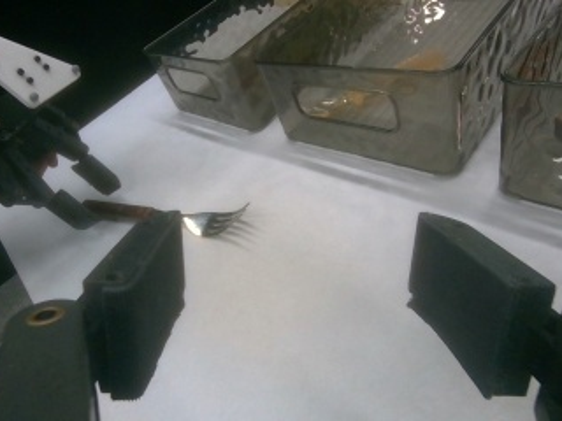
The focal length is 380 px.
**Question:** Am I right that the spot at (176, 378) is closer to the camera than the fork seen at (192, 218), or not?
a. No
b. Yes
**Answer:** b. Yes

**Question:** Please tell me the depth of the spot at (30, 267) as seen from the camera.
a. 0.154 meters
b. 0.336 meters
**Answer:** b. 0.336 meters

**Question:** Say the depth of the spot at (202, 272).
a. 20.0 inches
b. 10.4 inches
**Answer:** b. 10.4 inches

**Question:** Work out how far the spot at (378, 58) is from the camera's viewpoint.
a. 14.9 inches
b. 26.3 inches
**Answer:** a. 14.9 inches

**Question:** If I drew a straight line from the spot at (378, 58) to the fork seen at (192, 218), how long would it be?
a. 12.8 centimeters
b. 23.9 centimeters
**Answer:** b. 23.9 centimeters

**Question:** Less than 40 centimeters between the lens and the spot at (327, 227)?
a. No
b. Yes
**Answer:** b. Yes

